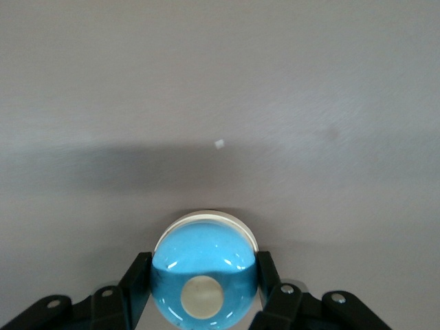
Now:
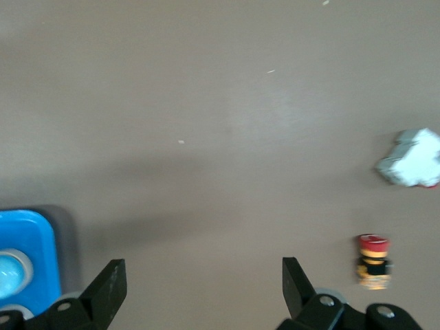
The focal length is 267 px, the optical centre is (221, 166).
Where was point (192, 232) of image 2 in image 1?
out of view
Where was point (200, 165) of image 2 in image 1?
[251, 203]
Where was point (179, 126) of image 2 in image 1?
[217, 108]
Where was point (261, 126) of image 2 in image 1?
[407, 131]
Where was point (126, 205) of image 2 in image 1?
[78, 267]
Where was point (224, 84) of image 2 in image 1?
[334, 23]
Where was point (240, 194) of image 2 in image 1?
[333, 281]
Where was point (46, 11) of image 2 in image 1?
out of view
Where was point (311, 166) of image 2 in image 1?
out of view
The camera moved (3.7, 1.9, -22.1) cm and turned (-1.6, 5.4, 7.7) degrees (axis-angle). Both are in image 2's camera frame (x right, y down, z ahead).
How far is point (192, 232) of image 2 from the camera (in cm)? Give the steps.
Same point in image 1: out of view, so can't triangulate
Depth: about 40.2 cm
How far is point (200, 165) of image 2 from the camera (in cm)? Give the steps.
Same point in image 1: (251, 203)
Lens distortion: small
Without the rotation = (251, 203) rotated by (1.6, -5.4, -7.7) degrees = (230, 193)
Parallax in x = 230 - 200 = 30 px
Pixels from centre = 230 - 221 = 9 px
Depth = (focal length * move right - pixels from centre * move ahead) / parallax = (267 * 3.7 - 9 * (-22.1)) / 30 = (987.9 - (-198.9)) / 30 = 1186.8 / 30 = 39.6 cm
